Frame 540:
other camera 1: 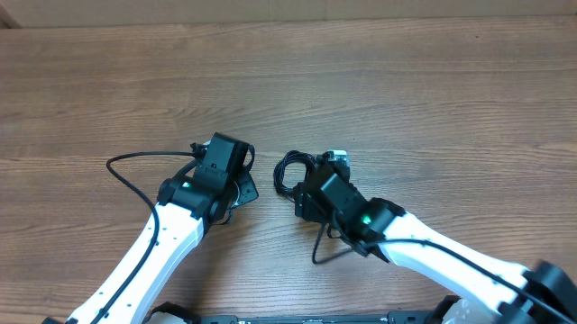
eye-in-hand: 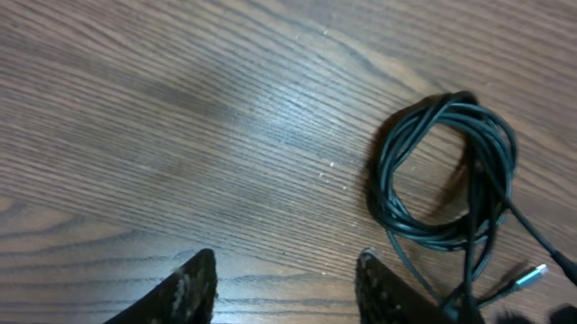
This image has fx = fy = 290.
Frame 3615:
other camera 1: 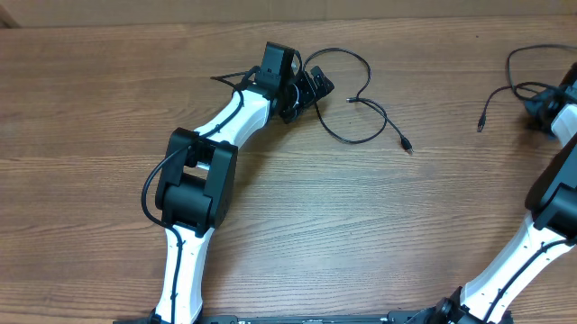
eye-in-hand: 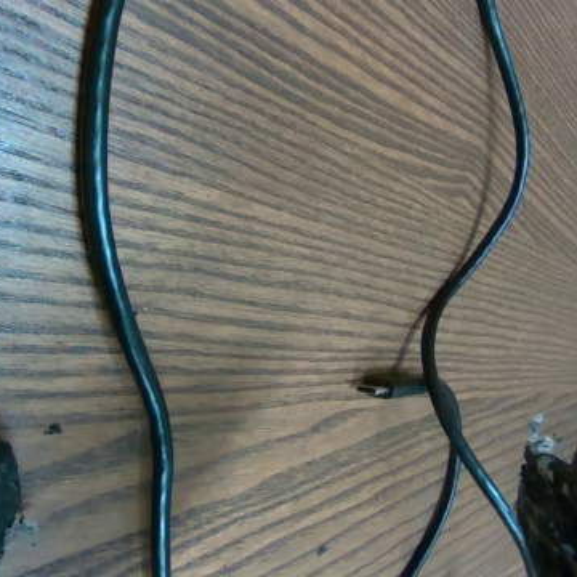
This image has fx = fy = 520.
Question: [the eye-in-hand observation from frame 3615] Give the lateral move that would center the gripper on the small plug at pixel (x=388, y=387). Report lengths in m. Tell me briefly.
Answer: 0.04 meters right, approximately.

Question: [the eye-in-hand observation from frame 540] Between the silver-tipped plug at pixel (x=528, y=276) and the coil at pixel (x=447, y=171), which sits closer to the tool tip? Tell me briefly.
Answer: The coil is closer.

